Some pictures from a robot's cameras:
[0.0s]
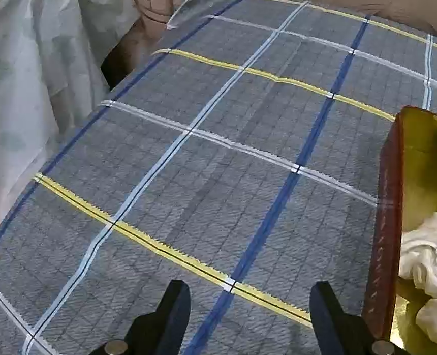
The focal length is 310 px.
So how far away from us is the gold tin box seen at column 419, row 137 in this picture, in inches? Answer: 9.4 in.
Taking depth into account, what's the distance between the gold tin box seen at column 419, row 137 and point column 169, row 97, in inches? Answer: 9.8 in.
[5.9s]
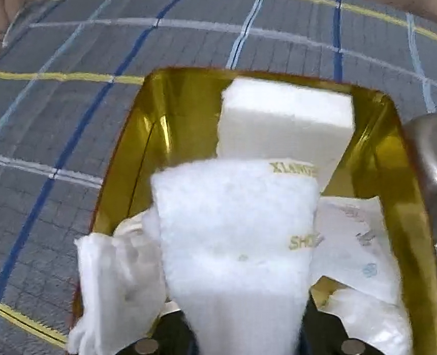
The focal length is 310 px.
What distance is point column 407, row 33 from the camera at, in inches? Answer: 13.0 in.
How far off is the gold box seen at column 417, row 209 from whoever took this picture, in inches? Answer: 5.9 in.
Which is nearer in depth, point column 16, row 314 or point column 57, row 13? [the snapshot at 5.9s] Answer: Point column 16, row 314.
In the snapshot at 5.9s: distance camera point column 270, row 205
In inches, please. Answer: 3.6 in.
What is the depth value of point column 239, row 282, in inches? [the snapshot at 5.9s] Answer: 3.4 in.
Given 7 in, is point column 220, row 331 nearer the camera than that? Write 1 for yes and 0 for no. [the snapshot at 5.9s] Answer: 1
